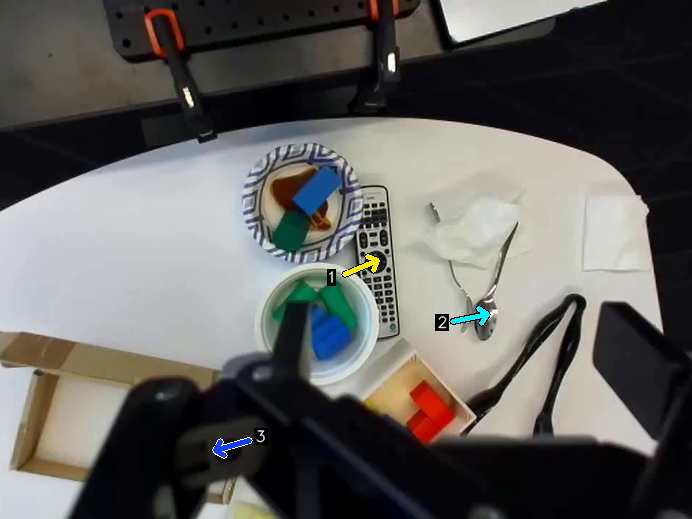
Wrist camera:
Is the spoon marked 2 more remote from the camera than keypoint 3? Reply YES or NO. YES
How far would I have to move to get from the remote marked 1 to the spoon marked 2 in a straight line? ~7.0 inches
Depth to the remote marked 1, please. ~27.9 inches
